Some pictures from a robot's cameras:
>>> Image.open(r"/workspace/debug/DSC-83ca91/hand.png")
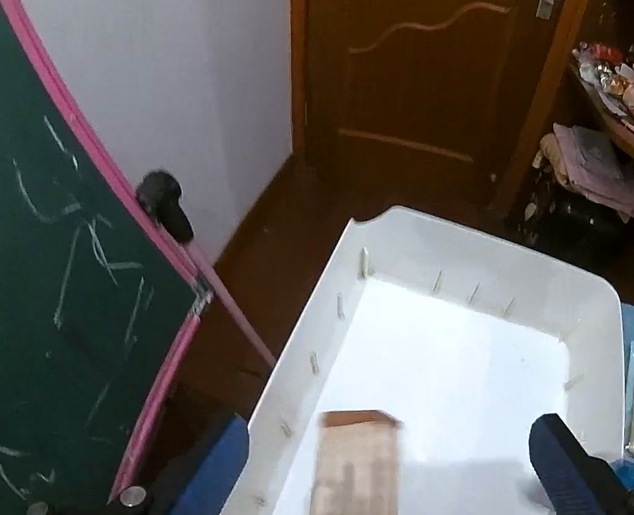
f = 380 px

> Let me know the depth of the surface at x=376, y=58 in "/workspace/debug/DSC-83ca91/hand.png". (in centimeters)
119.0 cm
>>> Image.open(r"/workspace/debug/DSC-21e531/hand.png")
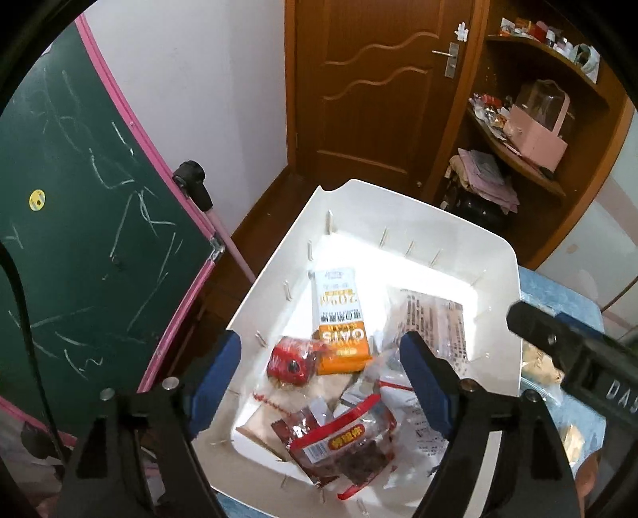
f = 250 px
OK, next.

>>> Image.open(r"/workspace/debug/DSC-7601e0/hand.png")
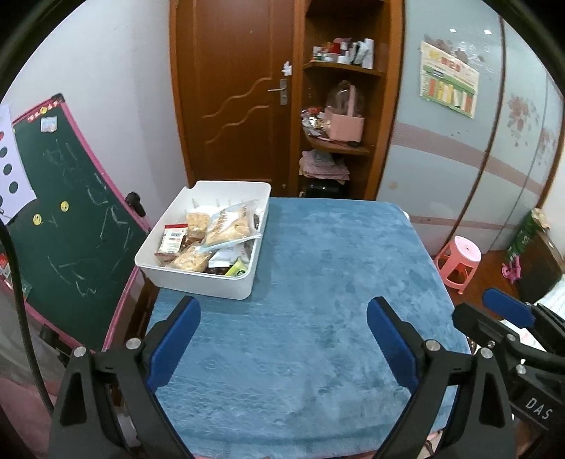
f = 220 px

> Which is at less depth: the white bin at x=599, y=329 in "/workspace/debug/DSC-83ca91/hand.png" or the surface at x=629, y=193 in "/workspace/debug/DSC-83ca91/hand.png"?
the white bin at x=599, y=329 in "/workspace/debug/DSC-83ca91/hand.png"
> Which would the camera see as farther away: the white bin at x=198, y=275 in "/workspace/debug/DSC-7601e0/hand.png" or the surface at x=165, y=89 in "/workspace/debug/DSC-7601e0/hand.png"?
the surface at x=165, y=89 in "/workspace/debug/DSC-7601e0/hand.png"
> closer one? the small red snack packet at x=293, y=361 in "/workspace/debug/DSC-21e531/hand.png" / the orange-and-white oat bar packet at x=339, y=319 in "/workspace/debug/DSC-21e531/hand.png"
the small red snack packet
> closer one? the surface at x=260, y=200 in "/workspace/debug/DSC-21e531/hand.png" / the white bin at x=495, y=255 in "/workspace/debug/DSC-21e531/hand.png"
the white bin at x=495, y=255 in "/workspace/debug/DSC-21e531/hand.png"
